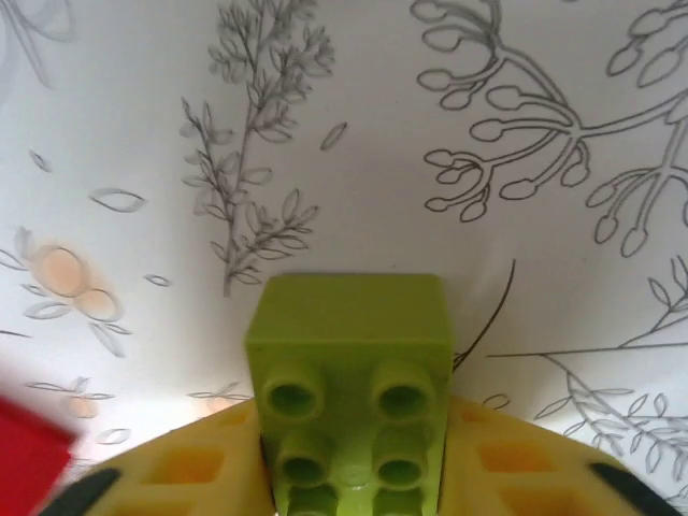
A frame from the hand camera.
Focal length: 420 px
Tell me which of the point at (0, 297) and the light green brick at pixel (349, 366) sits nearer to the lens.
light green brick at pixel (349, 366)
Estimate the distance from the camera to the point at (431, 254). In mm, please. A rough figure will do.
75
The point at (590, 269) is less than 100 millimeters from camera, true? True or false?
True
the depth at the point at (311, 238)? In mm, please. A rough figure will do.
76
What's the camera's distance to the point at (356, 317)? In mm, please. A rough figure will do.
69
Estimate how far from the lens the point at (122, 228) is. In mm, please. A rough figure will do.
80
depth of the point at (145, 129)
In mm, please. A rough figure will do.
70
